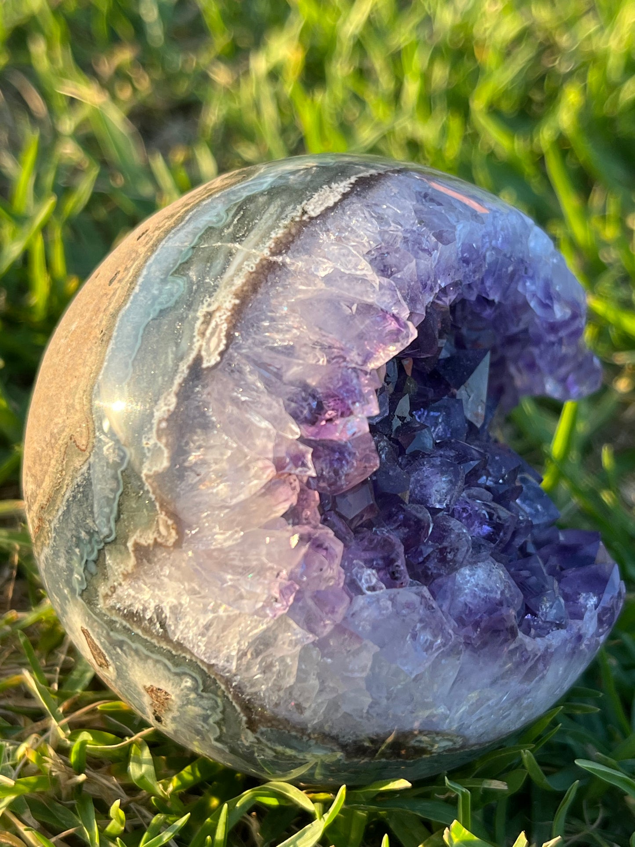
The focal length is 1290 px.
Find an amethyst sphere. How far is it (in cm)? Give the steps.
Pixel: (320, 473)
Opposite edges: (282, 163), (354, 782)
Apparent size = √((354 − 282)² + (782 − 163)²) = 623 px
Physical size ≈ 8.8 cm
Distance from the camera = focal length × physical size ÷ apparent size = 1290 × 8.8 ÷ 623 = 18.2 cm
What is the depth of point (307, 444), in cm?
17.8
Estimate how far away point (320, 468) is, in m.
0.178
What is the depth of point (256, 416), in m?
0.175
